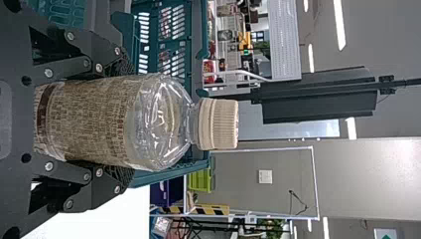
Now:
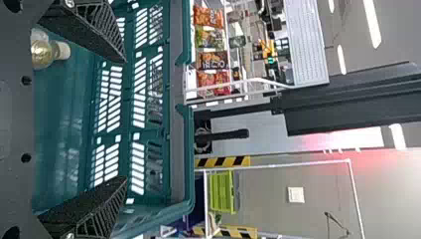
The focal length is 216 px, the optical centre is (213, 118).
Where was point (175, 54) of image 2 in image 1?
[195, 49]
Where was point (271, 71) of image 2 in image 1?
[246, 62]
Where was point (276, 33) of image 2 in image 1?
[252, 25]
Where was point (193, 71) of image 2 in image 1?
hidden
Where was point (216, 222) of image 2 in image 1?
[194, 200]
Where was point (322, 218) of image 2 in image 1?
[286, 195]
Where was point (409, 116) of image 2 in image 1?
[360, 111]
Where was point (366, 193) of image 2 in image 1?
[323, 176]
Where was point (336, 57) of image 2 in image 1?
[306, 55]
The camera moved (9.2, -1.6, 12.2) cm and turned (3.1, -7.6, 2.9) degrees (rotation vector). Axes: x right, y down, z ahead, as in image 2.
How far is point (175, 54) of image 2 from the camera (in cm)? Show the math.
Same point in image 1: (195, 49)
Lens distortion: small
With the camera's turn undone = (195, 49) rotated by (-3.1, 7.6, -2.9) degrees = (221, 62)
Disparity in x = 221 - 175 = 46 px
Pixels from centre = 221 - 213 = 8 px
Depth = (focal length * move right - pixels from centre * move ahead) / disparity = (216 * 9.2 - 8 * 12.2) / 46 = (1987.2 - 97.6) / 46 = 1889.6 / 46 = 41.1 cm
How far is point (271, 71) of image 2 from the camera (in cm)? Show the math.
Same point in image 1: (246, 62)
Lens distortion: small
With the camera's turn undone = (246, 62) rotated by (-3.1, 7.6, -2.9) degrees = (273, 71)
Disparity in x = 273 - 271 = 2 px, too small to triangulate
Estimated depth ~ 784.7 cm
